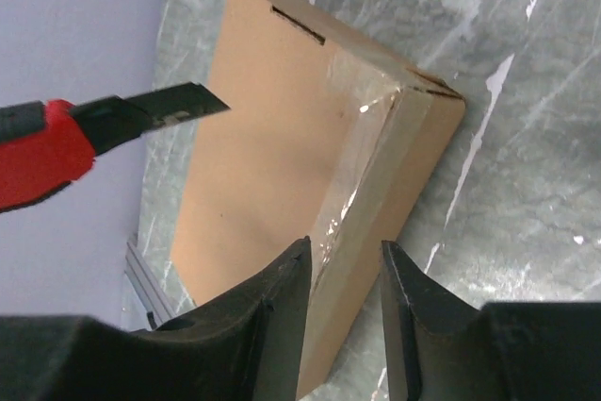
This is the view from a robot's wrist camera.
(1) If you stood in front of the camera facing into its lens, which hand would be on the side of the red handle at <15, 172>: right or left?
Solution: right
(2) If the wrist turned the camera toward the red utility knife at <29, 145>, would it be turning left or right?
Solution: left
(3) The red utility knife at <29, 145> would fall on which page of a book spread, left or right, if the image is printed mirrored?
Solution: right
